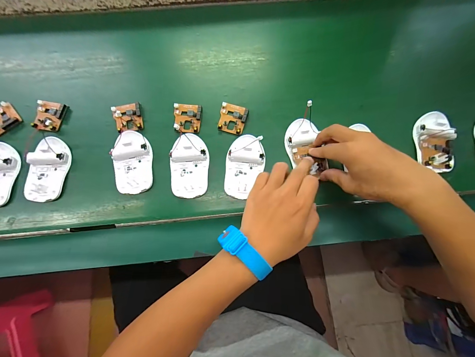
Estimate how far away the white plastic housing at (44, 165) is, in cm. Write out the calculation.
Opposite edges: (48, 136), (48, 201)
Actual span ≈ 9.8 cm
Span in the image = 201 - 136 = 65 px
Focal length ≈ 230 px
Depth = focal length × actual span / span in the image = 230 × 9.8 / 65 = 34.7 cm
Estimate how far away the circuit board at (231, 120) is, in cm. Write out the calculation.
Opposite edges: (235, 105), (228, 133)
Actual span ≈ 4.7 cm
Span in the image = √((235 - 228)² + (133 - 105)²) = 29 px
Depth = focal length × actual span / span in the image = 230 × 4.7 / 29 = 37.3 cm
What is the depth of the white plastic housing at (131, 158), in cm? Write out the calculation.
Opposite edges: (127, 130), (138, 194)
Actual span ≈ 9.8 cm
Span in the image = √((138 - 127)² + (194 - 130)²) = 65 px
Depth = focal length × actual span / span in the image = 230 × 9.8 / 65 = 34.7 cm
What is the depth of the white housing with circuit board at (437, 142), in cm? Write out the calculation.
Opposite edges: (436, 111), (436, 172)
Actual span ≈ 9.5 cm
Span in the image = 172 - 111 = 61 px
Depth = focal length × actual span / span in the image = 230 × 9.5 / 61 = 35.8 cm
